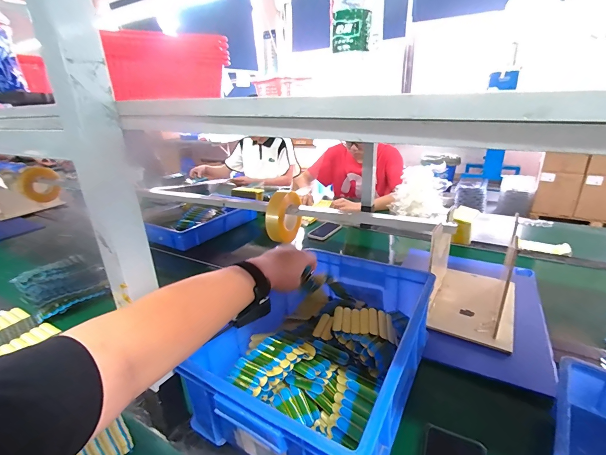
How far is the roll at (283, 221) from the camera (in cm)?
89.3
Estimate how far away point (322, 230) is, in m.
1.19
